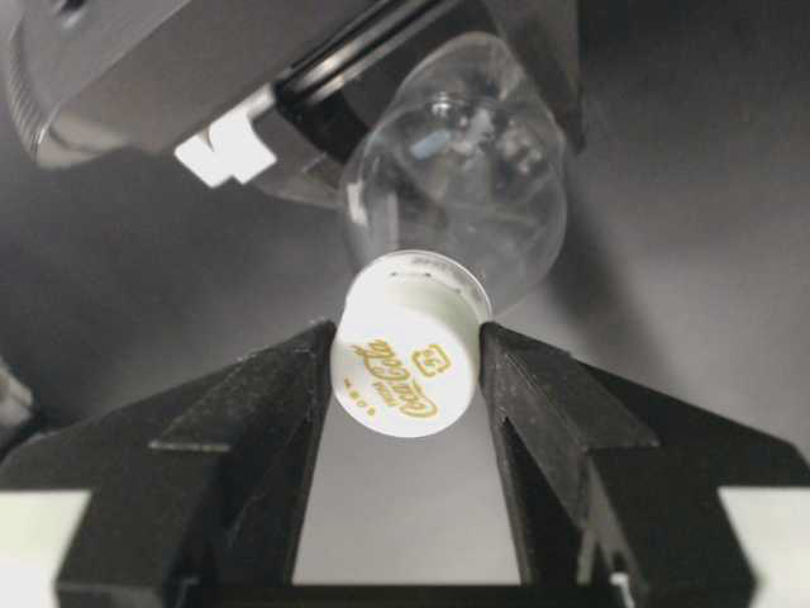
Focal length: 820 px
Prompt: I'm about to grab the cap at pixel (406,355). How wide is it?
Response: 3 cm

